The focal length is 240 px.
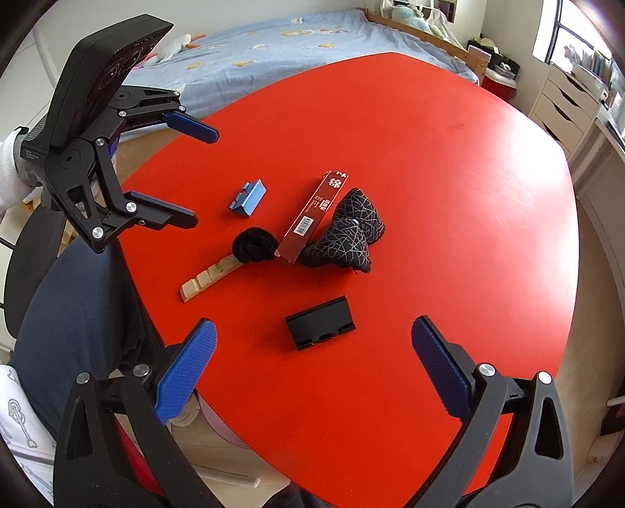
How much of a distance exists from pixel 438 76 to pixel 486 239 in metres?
0.440

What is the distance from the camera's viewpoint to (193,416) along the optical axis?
1.485 feet

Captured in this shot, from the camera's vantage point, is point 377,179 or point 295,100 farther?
point 295,100

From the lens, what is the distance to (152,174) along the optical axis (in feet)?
0.790

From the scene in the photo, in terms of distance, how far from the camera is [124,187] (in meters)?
0.236

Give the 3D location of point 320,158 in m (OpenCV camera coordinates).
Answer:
(0.009, -0.097, 0.231)

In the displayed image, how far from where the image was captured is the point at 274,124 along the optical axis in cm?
26.5

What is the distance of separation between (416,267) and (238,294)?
134 millimetres

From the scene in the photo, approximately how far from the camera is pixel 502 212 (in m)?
0.194

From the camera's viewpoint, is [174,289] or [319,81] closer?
[174,289]

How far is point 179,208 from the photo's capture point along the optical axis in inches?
5.51

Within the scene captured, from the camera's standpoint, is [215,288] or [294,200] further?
[294,200]

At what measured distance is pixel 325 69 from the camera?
14.24 inches

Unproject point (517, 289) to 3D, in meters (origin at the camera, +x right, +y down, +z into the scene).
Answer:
(0.184, 0.032, 0.155)

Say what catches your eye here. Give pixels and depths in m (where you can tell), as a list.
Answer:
- black folded stand (320, 322): 0.143 m
- long dark-red carton (314, 216): 0.179 m
- pale notched wooden strip (209, 275): 0.170 m
- black fuzzy ring (255, 244)
- blue folded stand (247, 197): 0.192 m

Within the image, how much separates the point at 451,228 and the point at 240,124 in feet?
0.898

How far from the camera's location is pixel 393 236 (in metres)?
0.185

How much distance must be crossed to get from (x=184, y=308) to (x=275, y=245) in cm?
8.7
